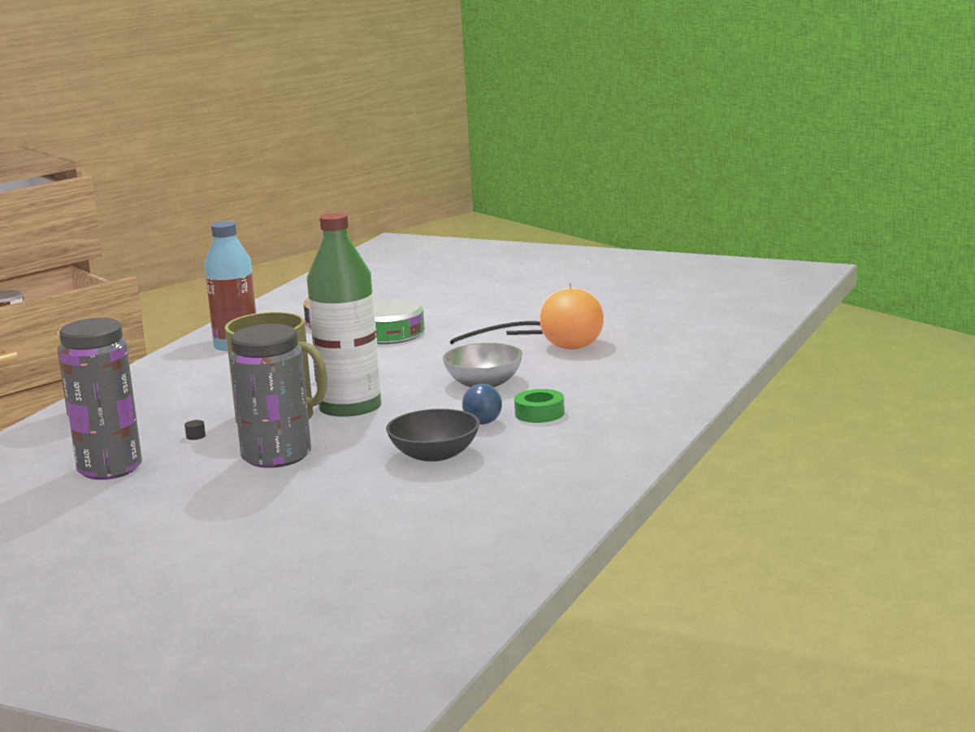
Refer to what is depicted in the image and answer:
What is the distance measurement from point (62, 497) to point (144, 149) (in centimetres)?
373.3

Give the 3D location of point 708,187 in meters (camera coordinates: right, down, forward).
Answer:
(0.677, -0.545, 5.140)

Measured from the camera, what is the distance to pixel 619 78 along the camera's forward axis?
17.499 feet

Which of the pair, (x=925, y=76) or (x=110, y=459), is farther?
(x=925, y=76)

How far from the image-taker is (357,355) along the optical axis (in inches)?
71.14

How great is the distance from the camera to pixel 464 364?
192.5 cm

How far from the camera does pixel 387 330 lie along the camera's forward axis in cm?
204.7

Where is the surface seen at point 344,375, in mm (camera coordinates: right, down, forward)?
(-154, 10, 1810)

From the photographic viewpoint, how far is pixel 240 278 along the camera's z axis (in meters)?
2.042

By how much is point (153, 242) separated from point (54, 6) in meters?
0.796

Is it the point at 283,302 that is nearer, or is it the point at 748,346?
the point at 748,346

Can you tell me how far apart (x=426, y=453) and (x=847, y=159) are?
10.728ft

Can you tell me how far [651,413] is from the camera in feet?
5.850

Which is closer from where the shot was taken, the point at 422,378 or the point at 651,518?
the point at 422,378

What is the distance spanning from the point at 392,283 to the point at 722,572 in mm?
1217

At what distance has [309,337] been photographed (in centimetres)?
209.9

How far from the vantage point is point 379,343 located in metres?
2.057
